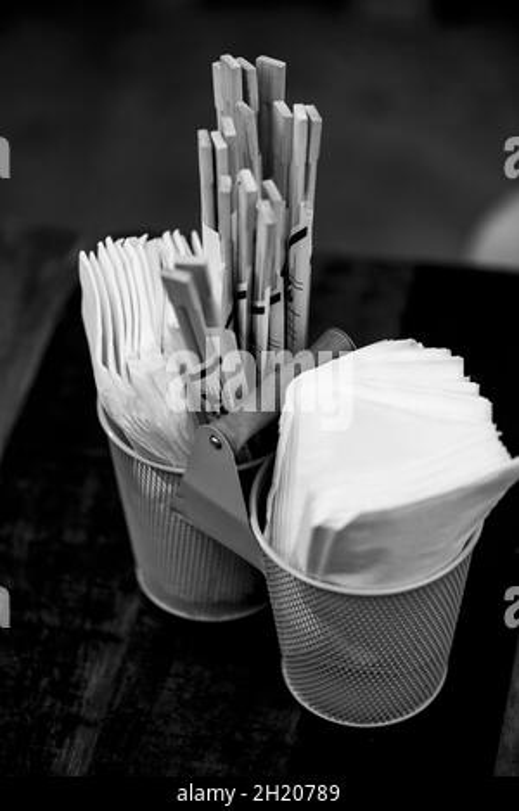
Distance of the wire mesh basket at pixel <362, 637> from the lens?
Answer:
0.805 meters
Could you check which is nearer to the camera, the surface at <51, 573> or the surface at <485, 312>?
Answer:
the surface at <51, 573>
In this photo, does the surface at <177, 561> lie less than 0.4 meters from the point the shot was taken from?
Answer:
no
Depth to the surface at <274, 362>, please.
Answer:
0.833 meters
